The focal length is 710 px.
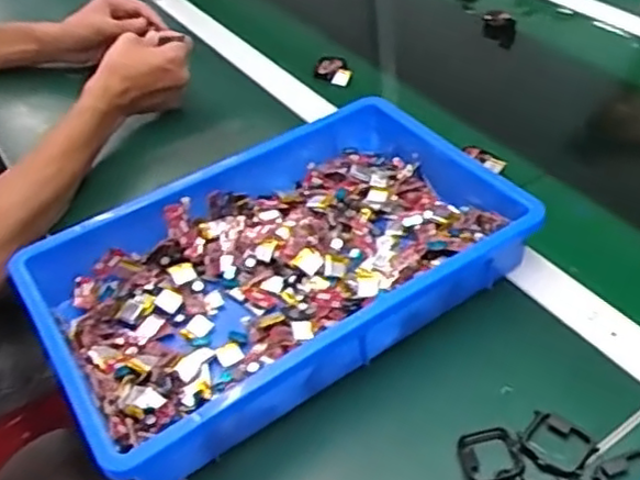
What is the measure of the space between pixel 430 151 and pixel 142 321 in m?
0.301

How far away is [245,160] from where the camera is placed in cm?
67.3

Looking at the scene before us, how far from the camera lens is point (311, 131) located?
2.328 feet

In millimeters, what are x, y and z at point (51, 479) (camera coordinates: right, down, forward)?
(-538, 482, 1517)

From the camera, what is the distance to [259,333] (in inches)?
22.33

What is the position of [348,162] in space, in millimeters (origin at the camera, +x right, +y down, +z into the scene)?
(29, -76, 693)

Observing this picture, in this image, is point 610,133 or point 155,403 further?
point 610,133

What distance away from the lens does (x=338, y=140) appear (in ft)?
2.400

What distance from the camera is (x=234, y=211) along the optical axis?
67.2 centimetres

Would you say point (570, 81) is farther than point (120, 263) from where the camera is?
Yes

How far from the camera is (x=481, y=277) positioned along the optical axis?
0.551 m

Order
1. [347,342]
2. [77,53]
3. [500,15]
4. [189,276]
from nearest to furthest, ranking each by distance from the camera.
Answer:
[347,342], [189,276], [500,15], [77,53]

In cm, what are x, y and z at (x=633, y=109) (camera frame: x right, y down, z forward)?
(67.9, -28.3, 147.6)

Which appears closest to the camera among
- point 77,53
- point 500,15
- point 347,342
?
point 347,342

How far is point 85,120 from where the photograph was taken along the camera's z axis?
810 millimetres

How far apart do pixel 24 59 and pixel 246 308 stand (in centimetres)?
72.3

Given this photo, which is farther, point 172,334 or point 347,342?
point 172,334

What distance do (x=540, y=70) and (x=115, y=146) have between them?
1.258 m

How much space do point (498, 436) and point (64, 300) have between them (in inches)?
14.83

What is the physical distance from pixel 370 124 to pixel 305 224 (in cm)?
16.2

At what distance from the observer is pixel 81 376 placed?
52.6 centimetres

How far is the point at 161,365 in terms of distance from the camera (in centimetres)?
55.1

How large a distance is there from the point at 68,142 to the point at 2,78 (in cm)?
40.5
